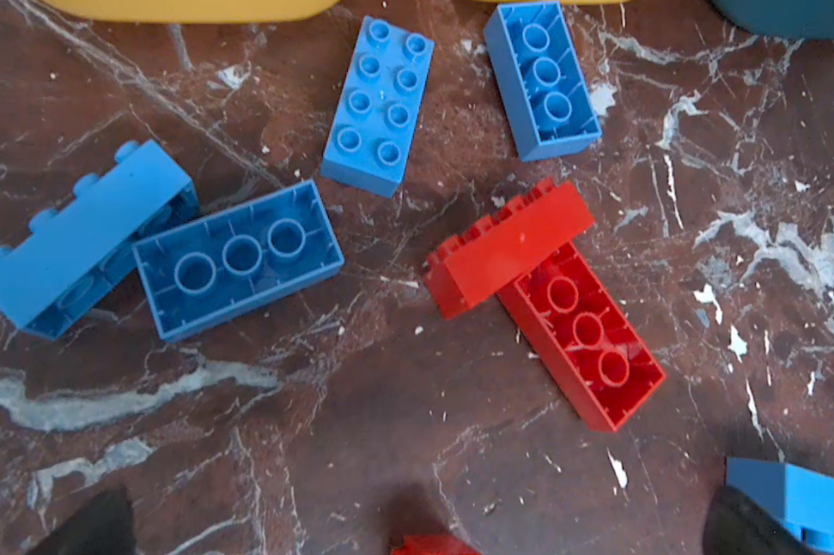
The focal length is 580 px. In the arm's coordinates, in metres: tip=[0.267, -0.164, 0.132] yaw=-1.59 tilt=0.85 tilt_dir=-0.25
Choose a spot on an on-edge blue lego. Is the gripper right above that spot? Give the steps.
On-edge blue lego: at (45, 281)
Where the gripper would land: (323, 474)
Error right in the picture ≈ -0.090 m
Error up in the picture ≈ 0.053 m
Picture right, in the arm's axes = (cos(yaw), sin(yaw)) = (cos(-1.59), sin(-1.59)) = (-0.019, -1.000)
Picture up, in the arm's axes = (-sin(yaw), cos(yaw)) = (1.000, -0.019)
Move = error right × picture right + error up × picture up = -0.090 × (-0.019, -1.000) + 0.053 × (1.000, -0.019) = (0.055, 0.089) m
Goal = tip + move = (0.267, -0.164) + (0.055, 0.089) = (0.322, -0.075) m
Length of the move = √(0.055² + 0.089²) = 0.105 m
Lined up (within 0.02 m)? 0.105 ≥ 0.02, so no
